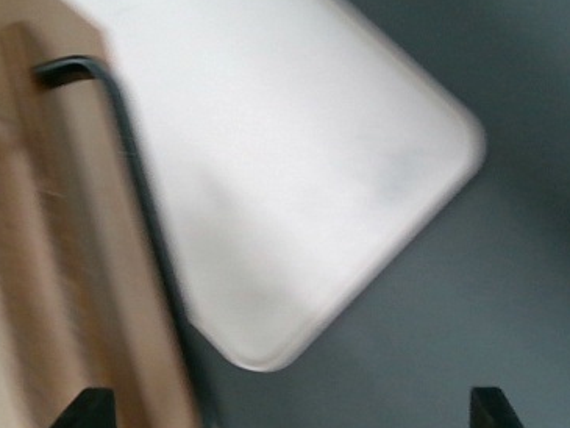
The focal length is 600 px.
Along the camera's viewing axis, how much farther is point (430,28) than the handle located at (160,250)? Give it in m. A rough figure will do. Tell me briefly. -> 0.28 m, approximately.
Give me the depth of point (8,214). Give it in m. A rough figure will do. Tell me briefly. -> I'd estimate 0.19 m.
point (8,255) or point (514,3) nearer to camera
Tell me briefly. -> It's point (8,255).
